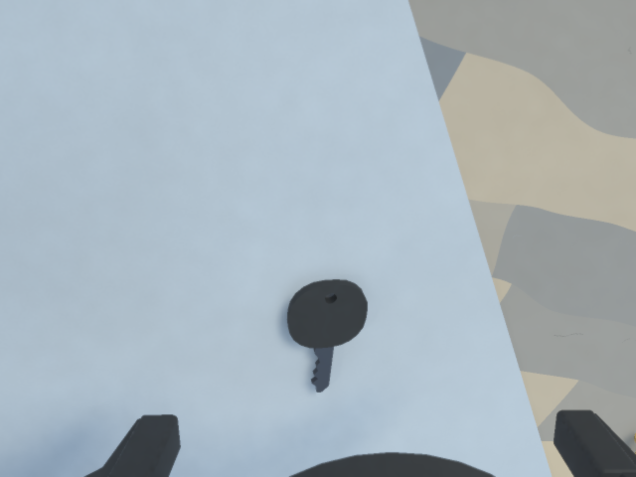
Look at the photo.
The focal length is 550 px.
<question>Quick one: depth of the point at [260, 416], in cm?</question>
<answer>20.6 cm</answer>
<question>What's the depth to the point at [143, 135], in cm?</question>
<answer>14.1 cm</answer>
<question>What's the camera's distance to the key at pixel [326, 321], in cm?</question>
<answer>18.4 cm</answer>
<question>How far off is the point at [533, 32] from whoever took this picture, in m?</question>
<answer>0.149 m</answer>
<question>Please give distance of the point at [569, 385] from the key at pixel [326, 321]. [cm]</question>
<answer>12.7 cm</answer>
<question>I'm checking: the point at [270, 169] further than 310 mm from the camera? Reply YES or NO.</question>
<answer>NO</answer>
